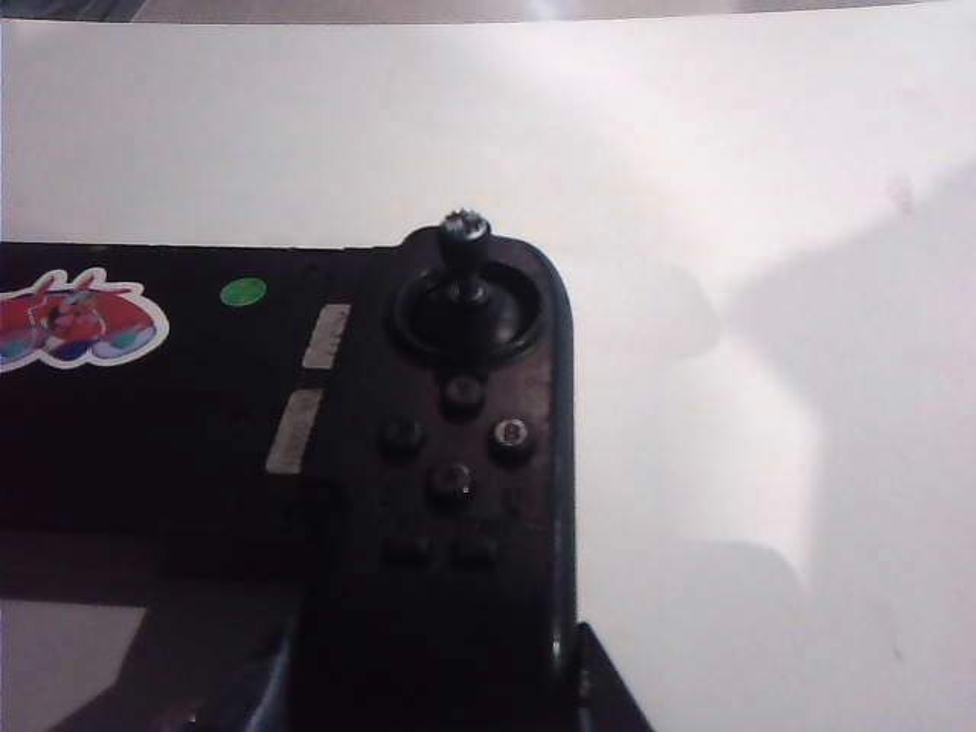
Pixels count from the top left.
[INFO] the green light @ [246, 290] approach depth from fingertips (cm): 7.8
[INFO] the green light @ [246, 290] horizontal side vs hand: left
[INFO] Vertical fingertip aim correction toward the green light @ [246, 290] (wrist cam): up
